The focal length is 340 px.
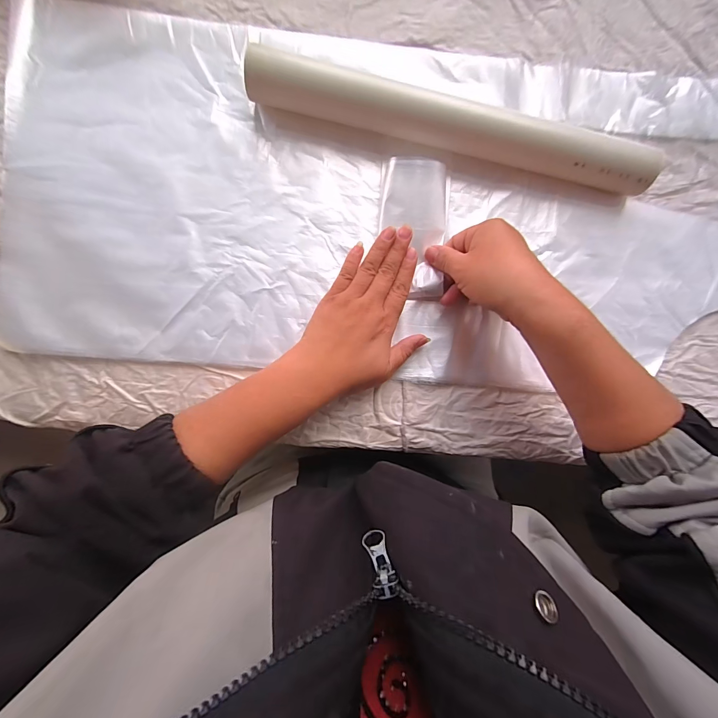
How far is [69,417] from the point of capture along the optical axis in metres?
0.313

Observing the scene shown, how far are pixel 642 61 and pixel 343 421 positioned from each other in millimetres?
456

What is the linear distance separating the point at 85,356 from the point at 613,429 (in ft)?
1.392

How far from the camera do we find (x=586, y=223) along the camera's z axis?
32.1 centimetres

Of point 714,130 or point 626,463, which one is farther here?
point 714,130

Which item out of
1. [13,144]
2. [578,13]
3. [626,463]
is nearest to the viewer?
[626,463]

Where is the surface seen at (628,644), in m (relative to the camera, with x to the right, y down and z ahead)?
(0.130, 0.138, 0.160)

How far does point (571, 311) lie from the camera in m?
0.227

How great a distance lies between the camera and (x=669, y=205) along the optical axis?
0.329 m

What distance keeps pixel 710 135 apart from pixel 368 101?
0.332 metres

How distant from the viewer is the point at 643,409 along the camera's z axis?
0.724 feet

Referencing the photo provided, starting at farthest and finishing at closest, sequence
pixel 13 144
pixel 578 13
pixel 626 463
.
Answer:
1. pixel 578 13
2. pixel 13 144
3. pixel 626 463

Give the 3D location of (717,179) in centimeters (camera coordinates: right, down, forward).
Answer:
(35.3, -17.6, 32.9)

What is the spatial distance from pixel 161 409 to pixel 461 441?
0.280 meters

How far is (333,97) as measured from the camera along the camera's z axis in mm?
299

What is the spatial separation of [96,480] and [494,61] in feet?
1.508

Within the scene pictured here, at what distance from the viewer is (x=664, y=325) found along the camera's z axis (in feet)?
1.058

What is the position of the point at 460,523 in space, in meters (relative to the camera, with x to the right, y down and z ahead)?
(0.044, 0.071, 0.144)

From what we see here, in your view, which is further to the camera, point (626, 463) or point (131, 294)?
point (131, 294)

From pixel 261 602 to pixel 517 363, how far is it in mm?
276

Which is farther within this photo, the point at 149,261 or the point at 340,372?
the point at 149,261

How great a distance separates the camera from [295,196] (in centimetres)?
31.1

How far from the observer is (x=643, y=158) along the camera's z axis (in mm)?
286
